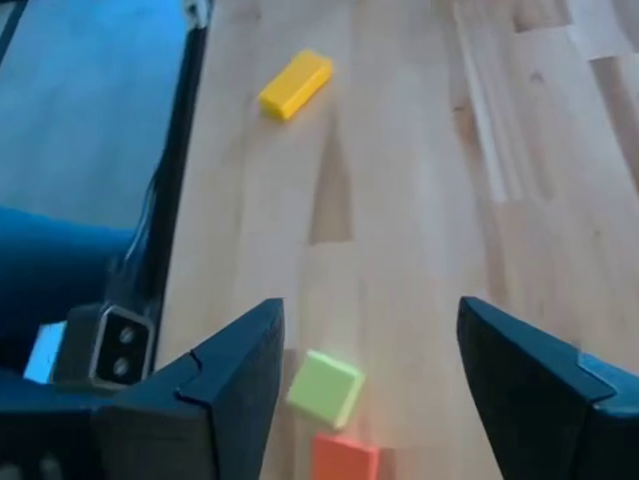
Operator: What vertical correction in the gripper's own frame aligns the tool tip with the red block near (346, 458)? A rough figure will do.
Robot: You'd move 12 cm down.
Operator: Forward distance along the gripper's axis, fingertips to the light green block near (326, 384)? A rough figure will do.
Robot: Estimated 9 cm.
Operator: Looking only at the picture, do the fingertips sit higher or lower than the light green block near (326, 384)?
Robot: The fingertips are higher in the picture.
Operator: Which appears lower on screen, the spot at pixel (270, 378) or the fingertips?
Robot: The spot at pixel (270, 378) is lower in the photo.
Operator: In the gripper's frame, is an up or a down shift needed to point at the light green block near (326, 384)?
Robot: The gripper should go down.
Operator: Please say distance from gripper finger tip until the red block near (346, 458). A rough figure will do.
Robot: 13 cm, roughly.
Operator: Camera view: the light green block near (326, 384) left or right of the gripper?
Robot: The light green block near (326, 384)? left.
